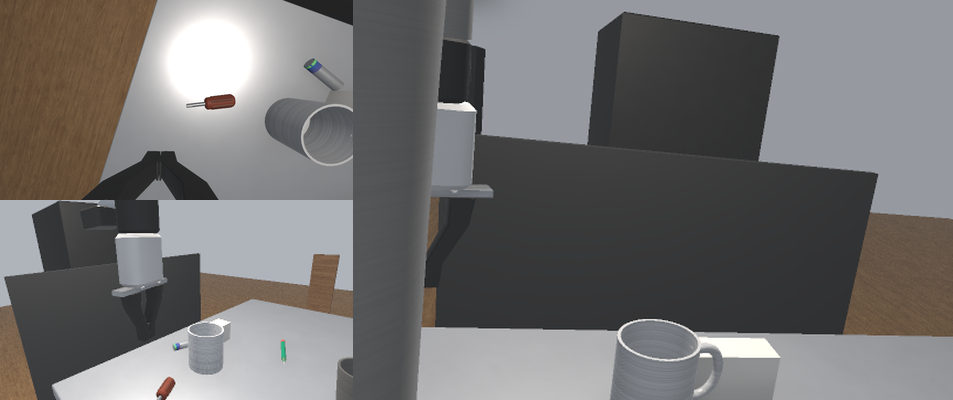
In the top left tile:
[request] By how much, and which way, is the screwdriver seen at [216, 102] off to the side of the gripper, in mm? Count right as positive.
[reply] 80
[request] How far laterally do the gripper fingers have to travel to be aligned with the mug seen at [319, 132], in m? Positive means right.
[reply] 0.246
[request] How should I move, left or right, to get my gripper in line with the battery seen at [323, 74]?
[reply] right
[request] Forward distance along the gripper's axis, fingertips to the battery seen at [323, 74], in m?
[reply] 0.144
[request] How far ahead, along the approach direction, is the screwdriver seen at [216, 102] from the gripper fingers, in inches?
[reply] 5.6
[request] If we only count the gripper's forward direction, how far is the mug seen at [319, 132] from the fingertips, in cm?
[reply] 13.3
